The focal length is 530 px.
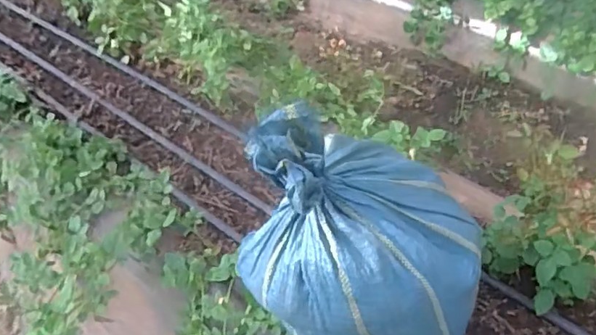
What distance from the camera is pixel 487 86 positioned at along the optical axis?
1.873 metres

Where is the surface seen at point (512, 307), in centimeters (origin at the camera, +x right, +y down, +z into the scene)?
(43.7, 28.5, 99.9)

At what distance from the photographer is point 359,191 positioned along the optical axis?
61.6 cm

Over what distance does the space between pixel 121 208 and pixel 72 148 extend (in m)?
0.196

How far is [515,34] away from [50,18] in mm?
1521

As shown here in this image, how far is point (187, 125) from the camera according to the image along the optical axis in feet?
4.981

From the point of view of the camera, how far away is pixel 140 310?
4.365 ft

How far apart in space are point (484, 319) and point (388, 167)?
51.2cm

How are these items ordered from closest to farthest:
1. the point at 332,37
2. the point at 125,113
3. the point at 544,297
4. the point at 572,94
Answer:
the point at 544,297, the point at 125,113, the point at 572,94, the point at 332,37

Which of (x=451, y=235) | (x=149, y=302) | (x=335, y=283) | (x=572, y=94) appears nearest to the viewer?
(x=335, y=283)

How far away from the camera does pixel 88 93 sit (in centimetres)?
164.6

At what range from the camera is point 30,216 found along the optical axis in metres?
1.364

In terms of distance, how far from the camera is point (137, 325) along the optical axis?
1.343 m

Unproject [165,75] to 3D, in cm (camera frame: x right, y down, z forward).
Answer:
(-36.0, -25.9, 163.8)

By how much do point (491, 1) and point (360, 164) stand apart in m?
1.314

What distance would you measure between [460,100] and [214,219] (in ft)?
3.411

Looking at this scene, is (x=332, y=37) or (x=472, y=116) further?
(x=332, y=37)

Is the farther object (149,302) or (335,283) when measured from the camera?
(149,302)

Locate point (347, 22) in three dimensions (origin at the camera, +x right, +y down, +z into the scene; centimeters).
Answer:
(20.6, -56.4, 210.9)

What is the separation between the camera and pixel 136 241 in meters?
1.222

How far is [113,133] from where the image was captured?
1.509 metres

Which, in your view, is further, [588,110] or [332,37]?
[332,37]

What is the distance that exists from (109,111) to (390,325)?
1.183m
